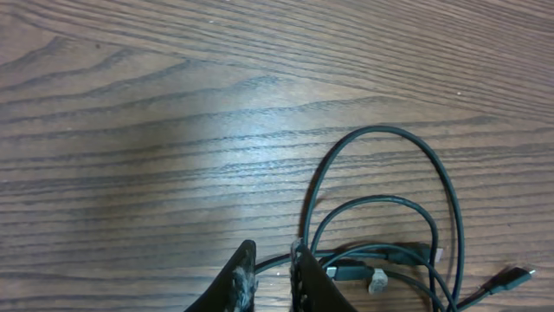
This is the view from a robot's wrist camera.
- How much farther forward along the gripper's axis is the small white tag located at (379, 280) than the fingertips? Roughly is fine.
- About 6 cm.
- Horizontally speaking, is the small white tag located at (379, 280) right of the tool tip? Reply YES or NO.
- YES.
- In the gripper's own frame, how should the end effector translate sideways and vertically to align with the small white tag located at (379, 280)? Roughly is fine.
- Right by 7 cm / down by 9 cm.
